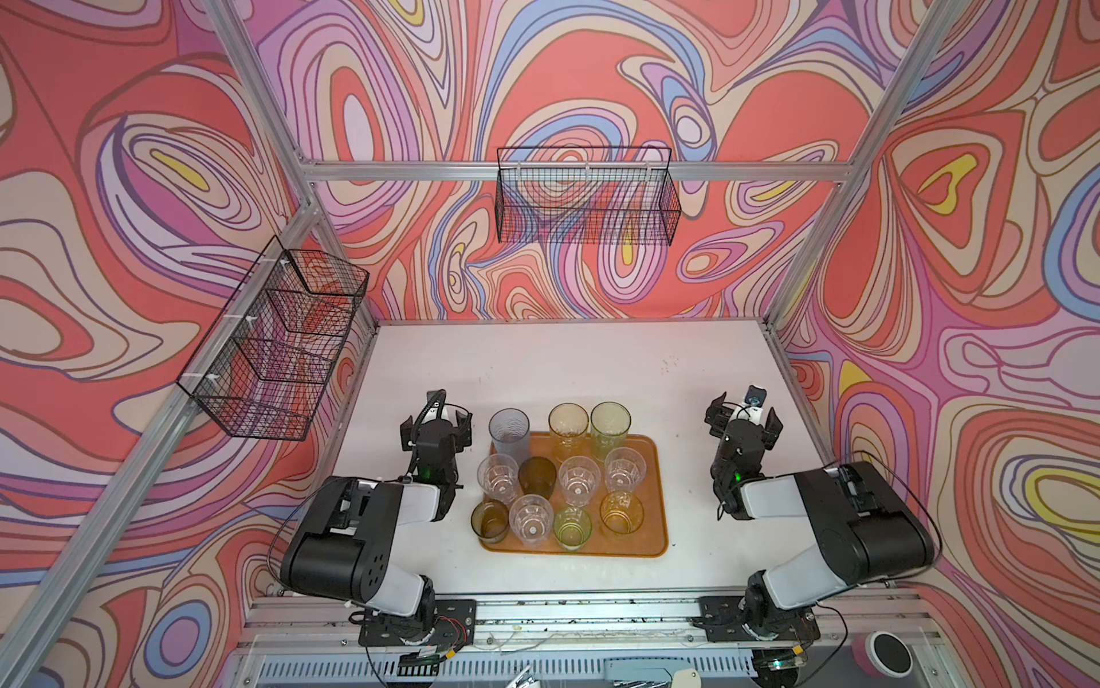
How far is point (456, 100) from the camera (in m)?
0.831
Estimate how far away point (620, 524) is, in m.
0.864
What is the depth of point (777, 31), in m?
0.751
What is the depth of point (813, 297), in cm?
108.6
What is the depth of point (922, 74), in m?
0.760
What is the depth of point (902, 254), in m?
0.799
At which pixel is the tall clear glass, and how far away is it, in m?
(580, 479), 0.914 m
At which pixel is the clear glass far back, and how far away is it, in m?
(625, 468), 0.916 m
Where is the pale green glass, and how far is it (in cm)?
(573, 528), 85.5 cm
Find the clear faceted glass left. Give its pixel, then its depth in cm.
(497, 477), 91.3 cm
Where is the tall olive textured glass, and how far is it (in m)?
(537, 475), 0.853 m
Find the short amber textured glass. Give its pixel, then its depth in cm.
(490, 519), 85.5 cm
